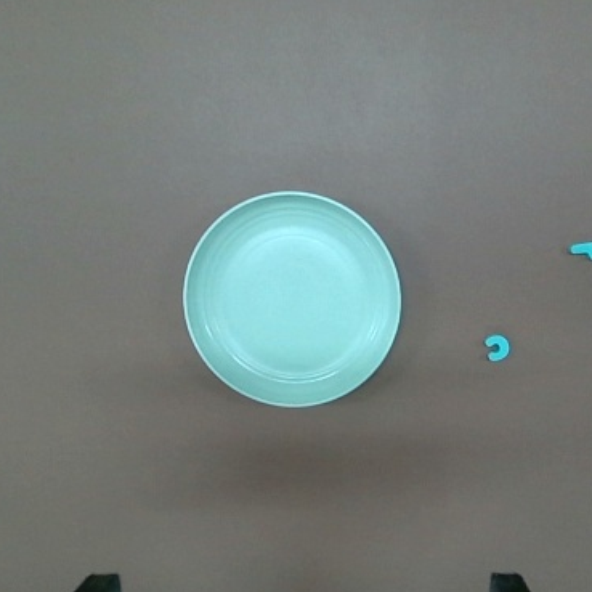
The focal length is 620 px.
Question: I need the width of the green plate near (294, 297).
(a) 20 cm
(b) 11 cm
(c) 6 cm
Answer: a

